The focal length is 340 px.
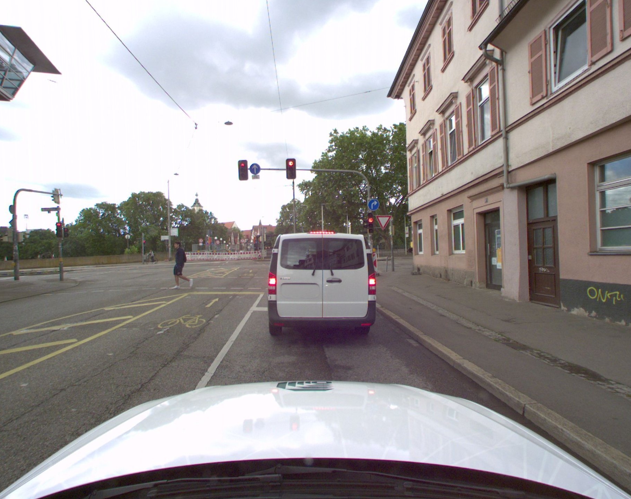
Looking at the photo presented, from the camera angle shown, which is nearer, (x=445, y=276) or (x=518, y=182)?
(x=518, y=182)

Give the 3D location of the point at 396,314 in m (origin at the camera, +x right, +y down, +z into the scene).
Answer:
(1.78, 1.44, 7.60)

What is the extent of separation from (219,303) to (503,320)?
711cm

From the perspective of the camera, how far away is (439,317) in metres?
7.38

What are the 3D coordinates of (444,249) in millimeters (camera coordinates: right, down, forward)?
(5473, 14, 14733)

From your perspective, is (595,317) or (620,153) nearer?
(620,153)

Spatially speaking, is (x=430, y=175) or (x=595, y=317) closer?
(x=595, y=317)

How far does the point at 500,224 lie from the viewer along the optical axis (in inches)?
399

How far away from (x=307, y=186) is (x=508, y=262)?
124 feet

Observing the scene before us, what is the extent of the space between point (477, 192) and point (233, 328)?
890 centimetres

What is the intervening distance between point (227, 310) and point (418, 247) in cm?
1341

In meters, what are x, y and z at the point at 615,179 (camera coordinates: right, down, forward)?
(5.68, -1.32, 6.72)

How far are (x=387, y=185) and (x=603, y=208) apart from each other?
38.0 metres

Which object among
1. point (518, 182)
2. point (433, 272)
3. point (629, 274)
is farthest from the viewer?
point (433, 272)

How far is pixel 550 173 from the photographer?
8.02 meters

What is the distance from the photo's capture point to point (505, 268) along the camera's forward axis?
989 centimetres

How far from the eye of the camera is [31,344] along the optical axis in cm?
545

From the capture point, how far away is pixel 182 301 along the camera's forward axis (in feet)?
33.2

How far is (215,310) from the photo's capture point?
8.50m

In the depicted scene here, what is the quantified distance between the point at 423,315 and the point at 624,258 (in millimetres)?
3654

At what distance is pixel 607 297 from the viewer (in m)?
6.73

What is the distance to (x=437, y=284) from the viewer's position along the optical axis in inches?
517

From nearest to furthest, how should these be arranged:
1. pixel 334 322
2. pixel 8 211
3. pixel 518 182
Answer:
pixel 334 322
pixel 518 182
pixel 8 211
